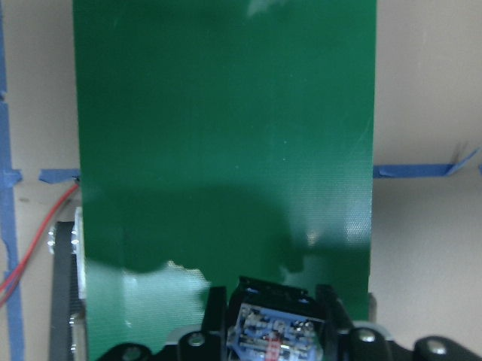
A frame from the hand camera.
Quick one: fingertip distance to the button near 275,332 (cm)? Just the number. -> 2.3
